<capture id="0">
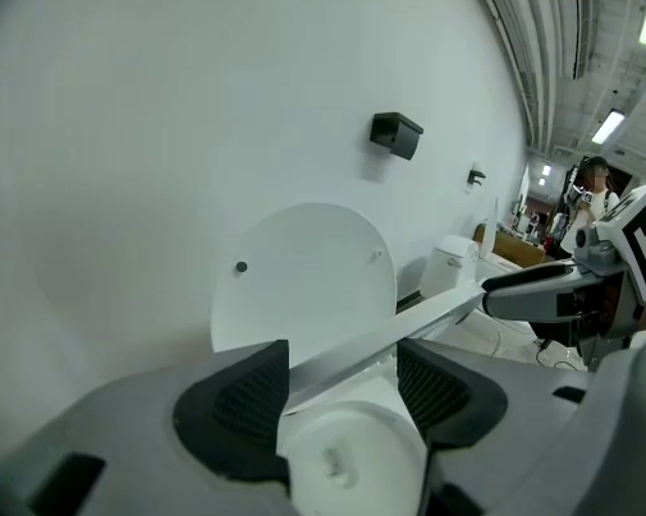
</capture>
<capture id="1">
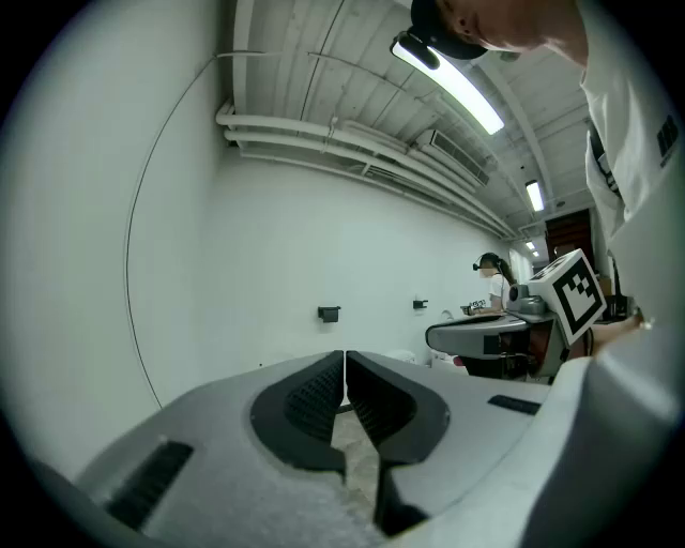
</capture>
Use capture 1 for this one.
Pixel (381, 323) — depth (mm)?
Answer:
approximately 1599 millimeters
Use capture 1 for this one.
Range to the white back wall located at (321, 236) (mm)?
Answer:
approximately 1480 millimeters
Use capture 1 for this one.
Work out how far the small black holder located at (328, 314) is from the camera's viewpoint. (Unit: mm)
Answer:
approximately 1304 millimeters
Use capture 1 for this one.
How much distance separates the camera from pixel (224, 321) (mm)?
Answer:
approximately 1072 millimeters
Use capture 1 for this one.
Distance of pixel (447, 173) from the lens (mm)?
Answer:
approximately 1598 millimeters
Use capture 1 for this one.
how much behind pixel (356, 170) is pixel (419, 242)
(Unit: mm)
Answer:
approximately 327 millimeters
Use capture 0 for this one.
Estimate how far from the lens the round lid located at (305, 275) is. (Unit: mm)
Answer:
approximately 319 millimeters
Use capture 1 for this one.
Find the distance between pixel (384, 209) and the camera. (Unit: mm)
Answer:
approximately 1833 millimeters
